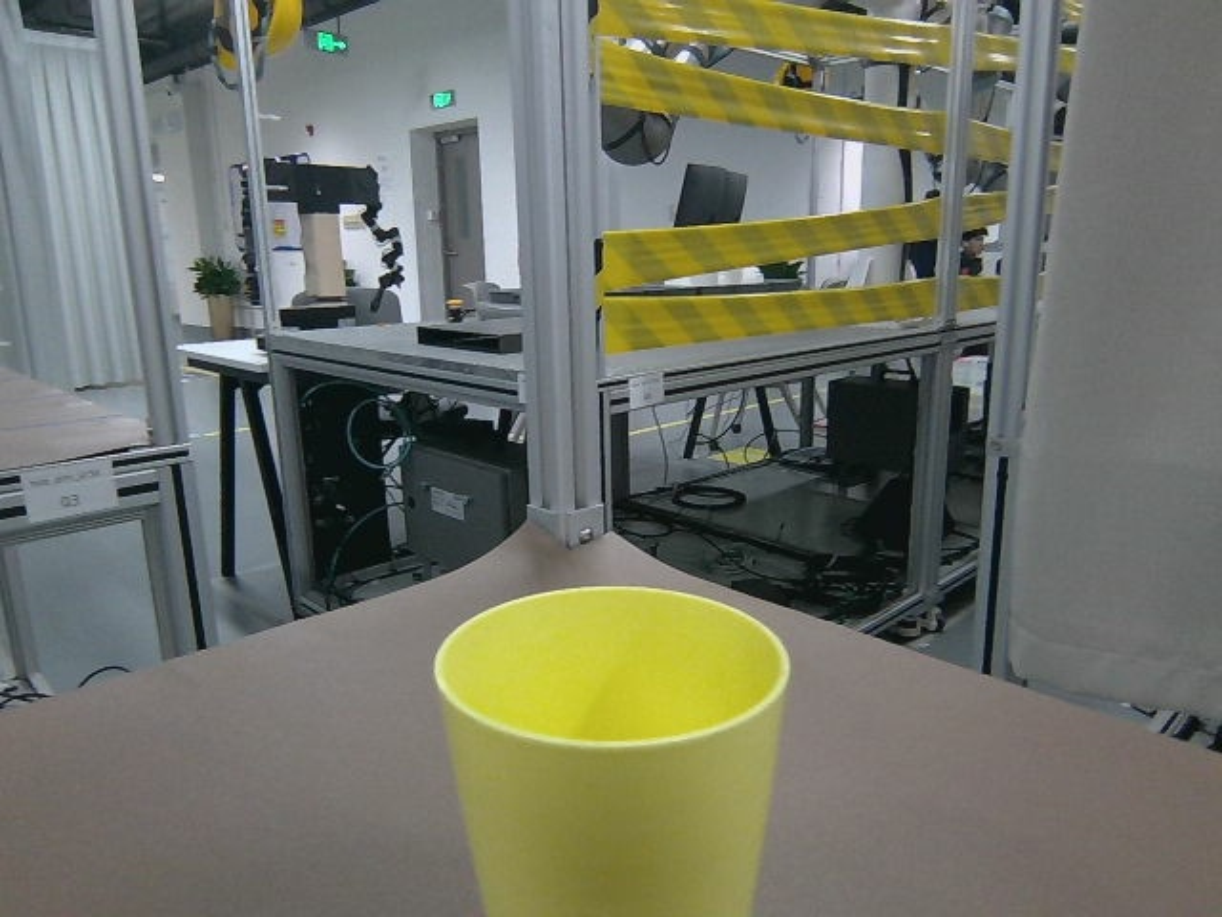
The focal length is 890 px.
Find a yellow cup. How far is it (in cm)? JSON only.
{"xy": [613, 711], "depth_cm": 23.7}
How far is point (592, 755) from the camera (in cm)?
16.2
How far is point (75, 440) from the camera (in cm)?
99.1
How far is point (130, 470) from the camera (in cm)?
92.5
